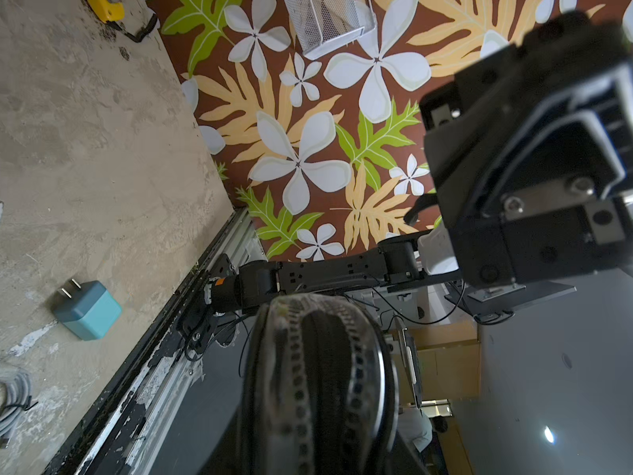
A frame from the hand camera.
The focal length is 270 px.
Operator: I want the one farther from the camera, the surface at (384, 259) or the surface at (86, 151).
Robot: The surface at (384, 259)
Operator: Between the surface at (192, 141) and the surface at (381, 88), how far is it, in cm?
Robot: Approximately 42.8 centimeters
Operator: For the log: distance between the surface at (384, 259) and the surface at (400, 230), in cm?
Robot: Approximately 29.4 centimeters
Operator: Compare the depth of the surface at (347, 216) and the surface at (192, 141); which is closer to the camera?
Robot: The surface at (192, 141)
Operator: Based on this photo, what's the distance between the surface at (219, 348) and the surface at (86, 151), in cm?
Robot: Approximately 36.4 centimeters
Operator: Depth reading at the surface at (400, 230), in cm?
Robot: Approximately 75.2 centimeters
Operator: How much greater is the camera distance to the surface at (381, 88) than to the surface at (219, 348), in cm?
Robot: Approximately 8.8 centimeters
